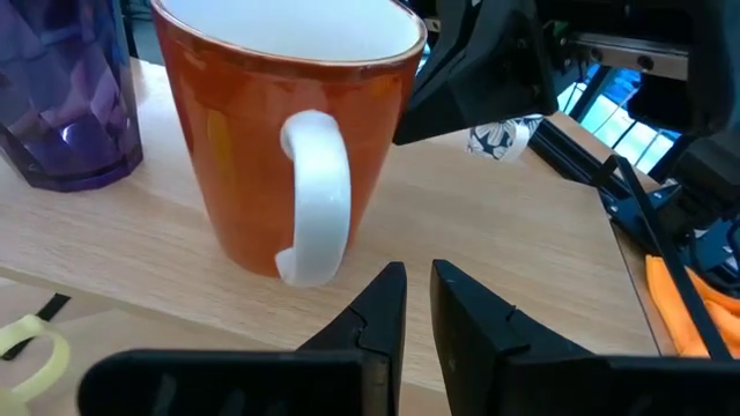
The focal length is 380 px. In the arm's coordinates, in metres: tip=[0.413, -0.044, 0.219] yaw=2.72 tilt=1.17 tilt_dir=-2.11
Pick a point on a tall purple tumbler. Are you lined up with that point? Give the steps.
Tall purple tumbler: at (71, 143)
Spot straight below the gripper: (349, 382)
Error right in the image ~ -0.151 m
Error up in the image ~ 0.091 m
Image right, in the arm's axes = (cos(yaw), sin(yaw)) = (cos(2.72), sin(2.72)) = (-0.912, 0.409)
Image up, in the arm's axes = (-sin(yaw), cos(yaw)) = (-0.409, -0.912)
Move = error right * image right + error up * image up = -0.151 * (-0.912, 0.409) + 0.091 * (-0.409, -0.912) = (0.100, -0.145) m
New position = tip + move = (0.413, -0.044) + (0.100, -0.145) = (0.513, -0.189) m
Length of the move = sqrt(0.100**2 + (-0.145)**2) = 0.176 m
Lined up (within 0.02 m)? 0.176 >= 0.02, so no
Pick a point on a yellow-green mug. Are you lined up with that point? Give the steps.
Yellow-green mug: at (27, 328)
Spot straight below the gripper: (349, 382)
Error right in the image ~ -0.175 m
Error up in the image ~ 0.042 m
Image right, in the arm's axes = (cos(yaw), sin(yaw)) = (cos(2.72), sin(2.72)) = (-0.912, 0.409)
Image up, in the arm's axes = (-sin(yaw), cos(yaw)) = (-0.409, -0.912)
Move = error right * image right + error up * image up = -0.175 * (-0.912, 0.409) + 0.042 * (-0.409, -0.912) = (0.142, -0.110) m
New position = tip + move = (0.413, -0.044) + (0.142, -0.110) = (0.555, -0.154) m
Length of the move = sqrt(0.142**2 + (-0.110)**2) = 0.180 m
Lined up (within 0.02 m)? 0.180 >= 0.02, so no
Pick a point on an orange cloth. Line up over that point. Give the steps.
Orange cloth: at (674, 310)
Spot straight below the gripper: (349, 382)
Error right in the image ~ 0.381 m
Error up in the image ~ 0.153 m
Image right, in the arm's axes = (cos(yaw), sin(yaw)) = (cos(2.72), sin(2.72)) = (-0.912, 0.409)
Image up, in the arm's axes = (-sin(yaw), cos(yaw)) = (-0.409, -0.912)
Move = error right * image right + error up * image up = 0.381 * (-0.912, 0.409) + 0.153 * (-0.409, -0.912) = (-0.410, 0.016) m
New position = tip + move = (0.413, -0.044) + (-0.410, 0.016) = (0.003, -0.028) m
Length of the move = sqrt((-0.410)**2 + 0.016**2) = 0.410 m
Lined up before the move (within 0.02 m)? 0.410 >= 0.02, so no
